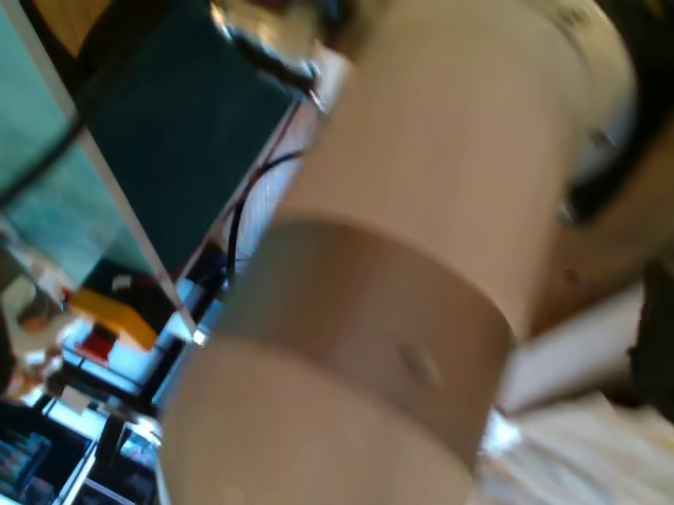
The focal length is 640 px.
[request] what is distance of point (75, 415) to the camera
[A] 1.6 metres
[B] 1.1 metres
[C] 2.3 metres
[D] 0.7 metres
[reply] C
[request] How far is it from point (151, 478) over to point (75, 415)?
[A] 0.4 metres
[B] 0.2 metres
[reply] A
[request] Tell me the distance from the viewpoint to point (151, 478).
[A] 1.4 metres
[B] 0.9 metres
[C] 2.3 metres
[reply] C
